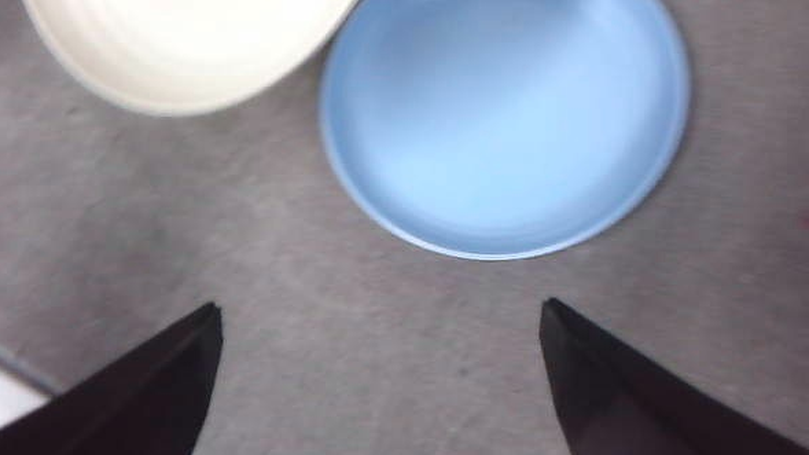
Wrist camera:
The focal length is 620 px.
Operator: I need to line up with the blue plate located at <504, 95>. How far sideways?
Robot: right 2.9 in
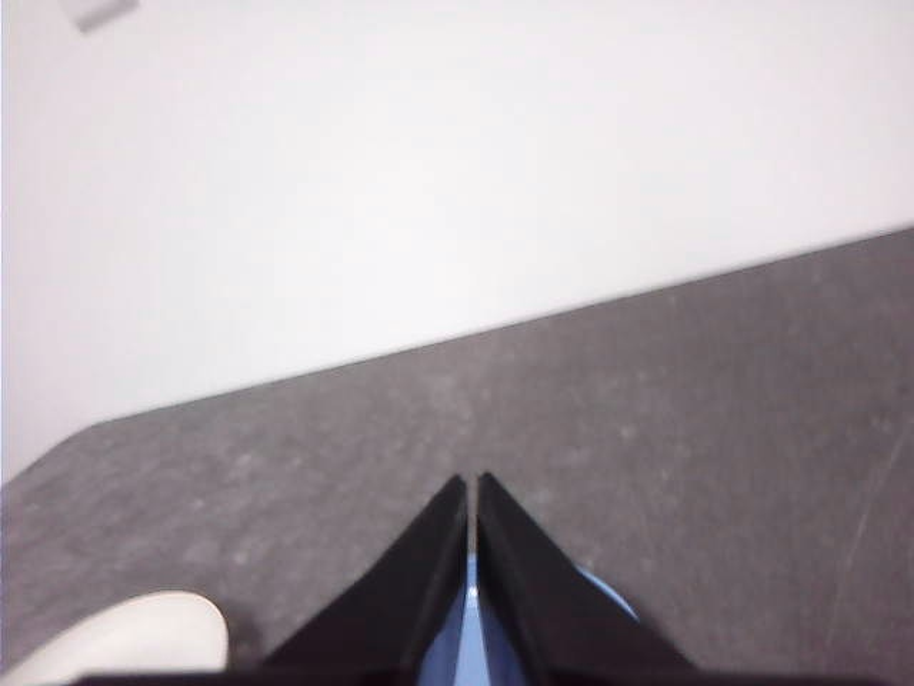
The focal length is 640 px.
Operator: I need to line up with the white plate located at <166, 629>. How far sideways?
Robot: left 8.4 in
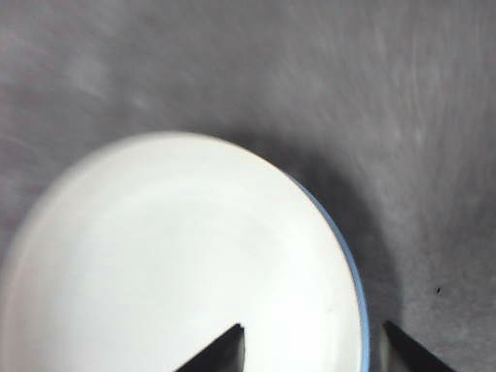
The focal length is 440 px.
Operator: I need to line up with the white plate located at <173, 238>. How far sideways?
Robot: left 3.1 in
